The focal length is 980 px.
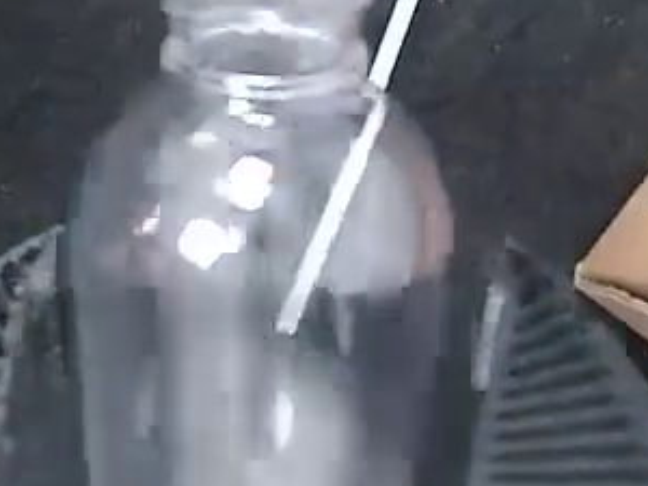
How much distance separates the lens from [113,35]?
6.82 inches

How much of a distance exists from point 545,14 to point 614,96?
0.02m

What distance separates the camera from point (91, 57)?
0.568 ft

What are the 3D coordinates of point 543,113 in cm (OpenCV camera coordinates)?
(3.9, -2.3, 18.2)

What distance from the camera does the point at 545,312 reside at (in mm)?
130

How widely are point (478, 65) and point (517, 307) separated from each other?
0.06m

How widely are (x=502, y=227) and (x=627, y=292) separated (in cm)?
2.7

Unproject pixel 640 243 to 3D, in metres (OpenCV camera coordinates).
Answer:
(0.050, -0.001, 0.167)

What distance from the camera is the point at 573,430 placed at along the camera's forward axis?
0.11 metres

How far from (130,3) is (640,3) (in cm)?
9.1

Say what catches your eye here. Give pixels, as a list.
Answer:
- uncapped clear plastic bottle (249, 193)

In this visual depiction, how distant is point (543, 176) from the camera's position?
0.18 metres

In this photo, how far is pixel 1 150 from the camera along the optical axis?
172 mm

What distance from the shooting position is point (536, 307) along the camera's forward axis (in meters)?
0.13

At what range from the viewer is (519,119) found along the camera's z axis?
18.1 cm
